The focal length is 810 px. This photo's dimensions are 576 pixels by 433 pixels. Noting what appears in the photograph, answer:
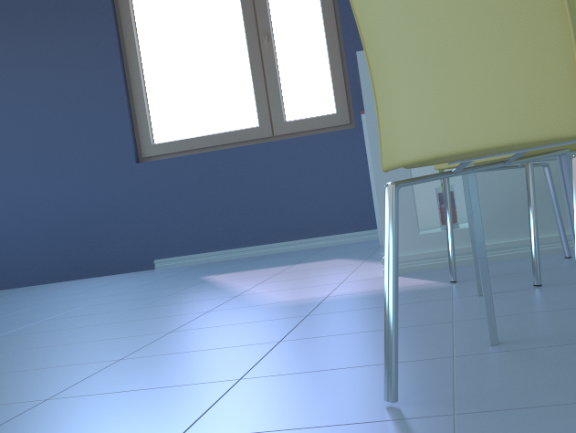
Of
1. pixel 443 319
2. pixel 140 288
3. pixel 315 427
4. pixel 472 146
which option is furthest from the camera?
pixel 140 288

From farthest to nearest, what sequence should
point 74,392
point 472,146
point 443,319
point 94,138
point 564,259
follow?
point 94,138, point 564,259, point 443,319, point 74,392, point 472,146

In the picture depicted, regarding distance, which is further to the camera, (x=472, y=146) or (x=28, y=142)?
(x=28, y=142)

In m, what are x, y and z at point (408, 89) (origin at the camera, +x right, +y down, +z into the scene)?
(0.16, -0.17, 1.07)

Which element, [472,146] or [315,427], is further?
[315,427]

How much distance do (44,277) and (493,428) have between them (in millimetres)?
4979

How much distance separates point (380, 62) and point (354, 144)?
399 centimetres

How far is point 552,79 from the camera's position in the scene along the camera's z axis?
88cm

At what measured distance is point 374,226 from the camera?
510 cm

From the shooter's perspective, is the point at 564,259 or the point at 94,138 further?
the point at 94,138

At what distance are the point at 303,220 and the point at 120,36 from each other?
174 centimetres

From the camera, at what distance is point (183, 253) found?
5352 mm

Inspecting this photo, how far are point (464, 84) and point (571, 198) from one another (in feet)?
1.58

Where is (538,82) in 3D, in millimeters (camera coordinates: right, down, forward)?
(276, -147, 894)

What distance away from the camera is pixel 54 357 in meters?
2.09

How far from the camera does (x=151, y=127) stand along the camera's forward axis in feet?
17.9

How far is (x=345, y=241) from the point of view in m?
5.13

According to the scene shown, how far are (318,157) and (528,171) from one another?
10.2 feet

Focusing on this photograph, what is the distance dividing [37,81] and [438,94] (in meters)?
4.91

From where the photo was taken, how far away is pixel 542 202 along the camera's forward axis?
278cm

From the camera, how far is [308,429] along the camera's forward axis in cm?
108

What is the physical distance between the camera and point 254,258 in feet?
16.5

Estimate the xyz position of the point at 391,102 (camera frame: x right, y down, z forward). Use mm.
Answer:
(142, -156, 1117)
